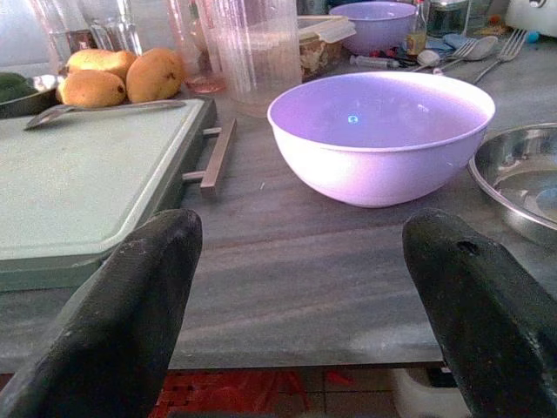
Depth ordering question: the surface at (496, 380) in front of the purple bowl at pixel (379, 131) relative to the camera?
yes

What's the distance from my viewpoint to the surface at (318, 357)?
0.159 meters

What's the extra depth of the surface at (479, 60) beyond the surface at (505, 104)?
0.123 meters

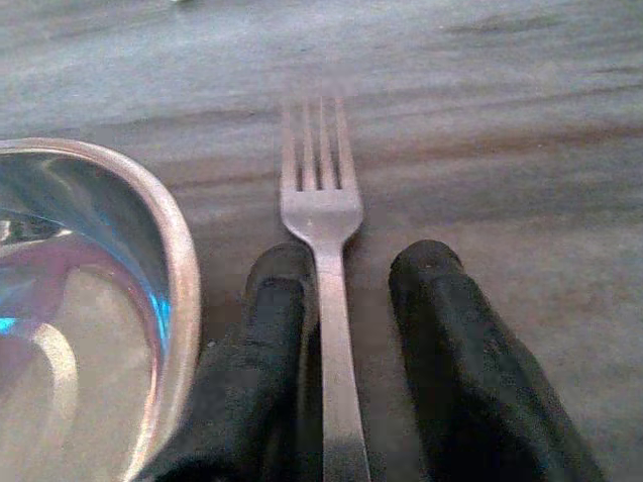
Depth ordering question: the fork at pixel (324, 263) in front of the surface at (292, 124) relative to the camera?
yes

What's the distance from my viewpoint to the surface at (566, 99)?
0.135 meters

What's the extra depth of the surface at (606, 164) beyond the surface at (327, 340)?
0.027 meters

